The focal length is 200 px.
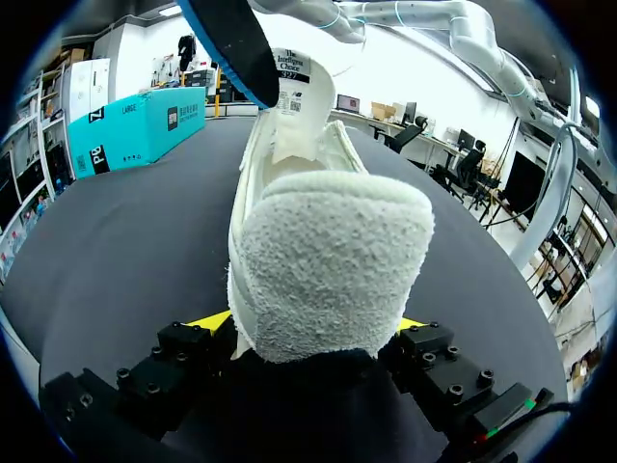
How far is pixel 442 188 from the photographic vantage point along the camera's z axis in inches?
16.74

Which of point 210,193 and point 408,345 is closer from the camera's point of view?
point 408,345

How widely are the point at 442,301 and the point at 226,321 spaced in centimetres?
18.7

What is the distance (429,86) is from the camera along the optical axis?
8.089 feet

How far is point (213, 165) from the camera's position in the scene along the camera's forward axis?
31.3 centimetres

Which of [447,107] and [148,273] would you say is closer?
[148,273]

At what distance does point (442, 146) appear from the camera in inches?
111.46

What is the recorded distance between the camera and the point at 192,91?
1.341 ft

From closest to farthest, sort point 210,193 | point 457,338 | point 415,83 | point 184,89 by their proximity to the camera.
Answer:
point 457,338 → point 210,193 → point 184,89 → point 415,83

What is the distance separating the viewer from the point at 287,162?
7.17 inches

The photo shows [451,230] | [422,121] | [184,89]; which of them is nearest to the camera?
[451,230]

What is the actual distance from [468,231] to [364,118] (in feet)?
8.738

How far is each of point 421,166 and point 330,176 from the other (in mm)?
4536

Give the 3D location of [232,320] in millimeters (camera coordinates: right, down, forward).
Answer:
(-35, 40, 86)

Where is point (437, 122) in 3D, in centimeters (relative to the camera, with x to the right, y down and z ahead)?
(259.5, -227.6, 295.5)

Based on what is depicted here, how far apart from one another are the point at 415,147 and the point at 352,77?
1.821m

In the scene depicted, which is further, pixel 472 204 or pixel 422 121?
pixel 472 204

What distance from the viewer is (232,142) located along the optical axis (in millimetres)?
435

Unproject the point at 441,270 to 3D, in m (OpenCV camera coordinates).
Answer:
(0.151, 0.038, 0.191)

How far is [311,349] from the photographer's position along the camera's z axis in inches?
2.42

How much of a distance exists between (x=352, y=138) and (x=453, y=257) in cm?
57.6

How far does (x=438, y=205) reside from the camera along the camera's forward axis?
1.074 feet

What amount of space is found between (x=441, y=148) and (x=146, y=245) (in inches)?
180.43
